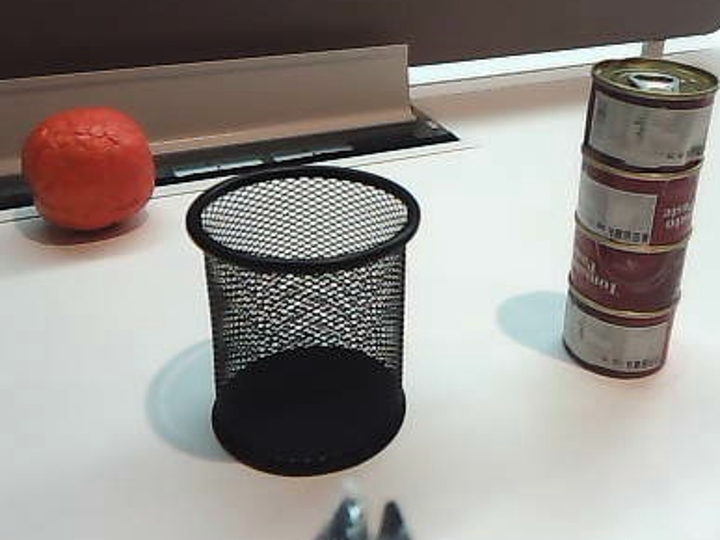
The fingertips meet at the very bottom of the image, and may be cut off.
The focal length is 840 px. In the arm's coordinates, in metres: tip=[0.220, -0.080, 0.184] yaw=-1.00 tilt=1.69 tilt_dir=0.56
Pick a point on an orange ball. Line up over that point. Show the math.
Orange ball: pixel (86, 157)
Spot straight below the gripper: below the image
Gap right in the image ≈ -0.196 m
Gap up in the image ≈ 0.376 m
Image right, in the arm's axes = (cos(yaw), sin(yaw)) = (cos(-1.00), sin(-1.00)) = (0.540, -0.841)
Image up, in the arm's axes = (-sin(yaw), cos(yaw)) = (0.841, 0.540)
Move = gap right * image right + gap up * image up = -0.196 * (0.540, -0.841) + 0.376 * (0.841, 0.540) = (0.210, 0.368) m
Goal = tip + move = (0.220, -0.080) + (0.210, 0.368) = (0.430, 0.288) m
Length of the move = sqrt(0.210^2 + 0.368^2) = 0.424 m
Lined up already (within 0.02 m)? 0.424 >= 0.02, so no
